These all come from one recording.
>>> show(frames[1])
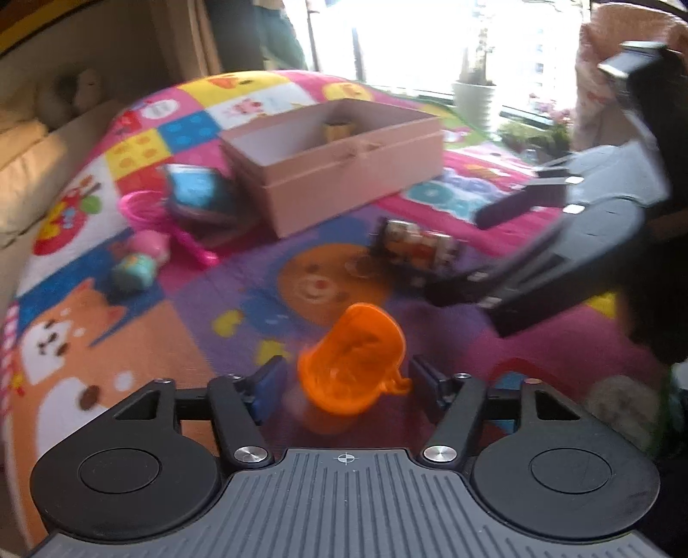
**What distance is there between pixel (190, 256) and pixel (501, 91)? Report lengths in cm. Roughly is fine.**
~198 centimeters

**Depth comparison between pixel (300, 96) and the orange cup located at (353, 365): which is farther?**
pixel (300, 96)

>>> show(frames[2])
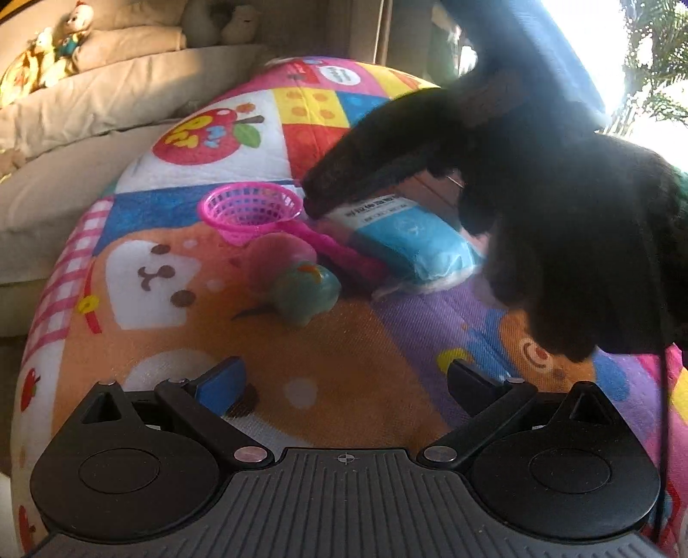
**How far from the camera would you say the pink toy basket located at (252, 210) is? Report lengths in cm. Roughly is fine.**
~25 centimeters

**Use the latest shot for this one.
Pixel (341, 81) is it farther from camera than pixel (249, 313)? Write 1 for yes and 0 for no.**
1

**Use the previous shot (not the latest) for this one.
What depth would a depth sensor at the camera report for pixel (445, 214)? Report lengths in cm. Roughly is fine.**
~28 centimeters

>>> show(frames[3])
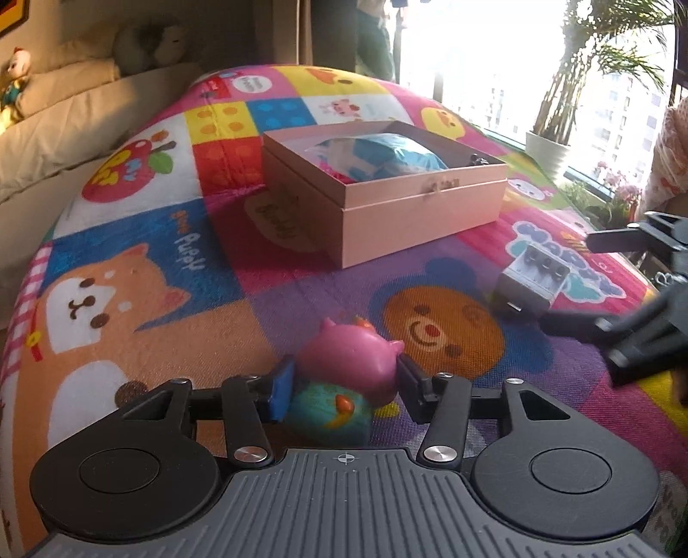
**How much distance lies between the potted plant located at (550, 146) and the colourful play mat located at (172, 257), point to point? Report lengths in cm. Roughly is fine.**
~181 centimeters

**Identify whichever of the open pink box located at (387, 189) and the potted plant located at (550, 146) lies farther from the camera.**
the potted plant

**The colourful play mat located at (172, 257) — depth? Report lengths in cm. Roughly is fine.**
~26 centimeters

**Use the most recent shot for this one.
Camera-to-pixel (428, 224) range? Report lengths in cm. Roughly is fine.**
~27 centimeters

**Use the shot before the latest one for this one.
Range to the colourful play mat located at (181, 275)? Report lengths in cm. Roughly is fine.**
~20 centimeters

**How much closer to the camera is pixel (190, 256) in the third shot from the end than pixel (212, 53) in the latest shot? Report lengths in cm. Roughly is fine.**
68 centimeters

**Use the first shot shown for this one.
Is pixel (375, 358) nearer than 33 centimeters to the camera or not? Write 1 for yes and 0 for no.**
1

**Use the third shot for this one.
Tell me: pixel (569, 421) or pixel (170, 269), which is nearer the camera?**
pixel (569, 421)

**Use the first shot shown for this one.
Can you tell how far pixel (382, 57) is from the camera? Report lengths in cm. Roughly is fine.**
~229 centimeters

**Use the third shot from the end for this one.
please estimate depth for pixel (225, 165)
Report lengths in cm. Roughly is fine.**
~43 centimeters

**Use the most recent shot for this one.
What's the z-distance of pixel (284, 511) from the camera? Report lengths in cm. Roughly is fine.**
~5 centimeters

